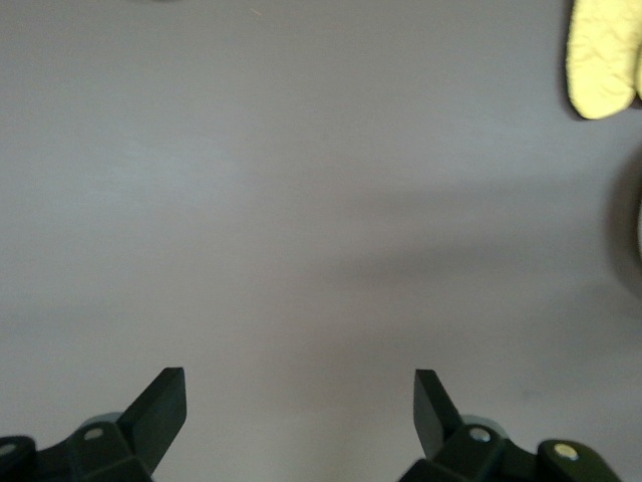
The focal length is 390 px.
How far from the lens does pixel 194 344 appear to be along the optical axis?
1.815 feet

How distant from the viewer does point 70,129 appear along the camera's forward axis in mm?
497

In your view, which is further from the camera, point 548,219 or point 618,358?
point 618,358

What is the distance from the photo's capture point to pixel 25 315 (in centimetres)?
52.7

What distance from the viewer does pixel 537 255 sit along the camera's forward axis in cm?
57.6

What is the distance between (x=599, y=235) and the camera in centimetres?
58.0

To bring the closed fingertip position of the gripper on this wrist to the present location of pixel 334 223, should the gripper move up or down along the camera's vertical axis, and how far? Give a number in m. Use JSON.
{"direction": "up", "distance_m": 0.093}

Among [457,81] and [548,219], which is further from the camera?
[548,219]

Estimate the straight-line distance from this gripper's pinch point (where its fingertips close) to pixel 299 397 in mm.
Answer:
447

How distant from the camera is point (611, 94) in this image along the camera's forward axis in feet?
1.748

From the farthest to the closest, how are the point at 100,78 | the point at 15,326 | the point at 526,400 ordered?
the point at 526,400 > the point at 15,326 > the point at 100,78

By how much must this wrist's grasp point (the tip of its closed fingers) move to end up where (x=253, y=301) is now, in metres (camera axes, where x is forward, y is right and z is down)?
(0.386, -0.090, 0.017)

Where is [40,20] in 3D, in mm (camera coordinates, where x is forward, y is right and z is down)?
(476, -349, -276)

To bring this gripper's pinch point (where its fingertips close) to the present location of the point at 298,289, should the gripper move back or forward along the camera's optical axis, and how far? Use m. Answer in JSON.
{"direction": "forward", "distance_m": 0.388}

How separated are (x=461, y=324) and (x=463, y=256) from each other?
0.342ft

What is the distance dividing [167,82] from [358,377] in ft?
1.597

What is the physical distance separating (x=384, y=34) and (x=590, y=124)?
32.2 centimetres

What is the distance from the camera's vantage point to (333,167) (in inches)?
20.89

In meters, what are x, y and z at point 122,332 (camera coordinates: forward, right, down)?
(0.542, -0.283, 0.123)

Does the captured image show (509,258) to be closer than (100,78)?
No

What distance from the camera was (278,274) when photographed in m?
0.547

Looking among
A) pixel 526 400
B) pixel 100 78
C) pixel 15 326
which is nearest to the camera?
pixel 100 78

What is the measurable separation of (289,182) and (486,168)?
279 millimetres

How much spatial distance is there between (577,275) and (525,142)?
22.0 centimetres

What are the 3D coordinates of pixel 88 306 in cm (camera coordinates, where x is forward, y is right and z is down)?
(53.3, -32.5, 8.5)

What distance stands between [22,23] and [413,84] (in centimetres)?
49.6

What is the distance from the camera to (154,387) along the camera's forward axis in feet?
0.434
